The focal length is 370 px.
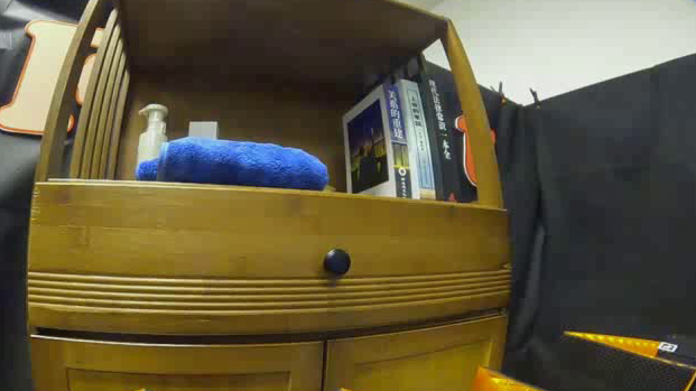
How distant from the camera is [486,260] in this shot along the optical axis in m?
0.417

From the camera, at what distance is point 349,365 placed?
316 millimetres

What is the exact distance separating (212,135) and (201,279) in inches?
14.84

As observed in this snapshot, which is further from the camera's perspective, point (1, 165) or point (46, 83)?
point (46, 83)

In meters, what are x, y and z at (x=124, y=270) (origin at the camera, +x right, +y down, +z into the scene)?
(-0.176, 0.067, 0.239)

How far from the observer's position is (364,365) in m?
0.324

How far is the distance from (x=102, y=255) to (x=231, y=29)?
51.8 centimetres

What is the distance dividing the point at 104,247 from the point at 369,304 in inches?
9.76

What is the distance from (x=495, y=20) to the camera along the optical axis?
1.463 m

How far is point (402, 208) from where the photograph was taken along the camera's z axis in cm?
37.6

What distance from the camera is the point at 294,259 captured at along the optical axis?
12.20 inches

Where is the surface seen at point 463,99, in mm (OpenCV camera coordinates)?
(198, -179, 555)

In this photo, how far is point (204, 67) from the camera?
672 mm

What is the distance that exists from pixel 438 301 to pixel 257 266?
204 millimetres

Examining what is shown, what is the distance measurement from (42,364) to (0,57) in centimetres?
73.9

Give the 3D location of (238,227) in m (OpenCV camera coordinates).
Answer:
(-0.094, 0.031, 0.295)

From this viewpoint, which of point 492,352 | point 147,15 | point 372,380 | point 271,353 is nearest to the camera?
point 271,353

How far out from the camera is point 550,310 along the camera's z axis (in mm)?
931

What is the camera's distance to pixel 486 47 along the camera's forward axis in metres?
1.491

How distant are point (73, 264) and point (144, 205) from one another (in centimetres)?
8.4

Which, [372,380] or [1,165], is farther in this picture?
[1,165]

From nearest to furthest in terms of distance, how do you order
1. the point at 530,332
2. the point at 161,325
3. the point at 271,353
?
the point at 161,325
the point at 271,353
the point at 530,332

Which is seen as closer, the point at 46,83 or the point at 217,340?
the point at 217,340
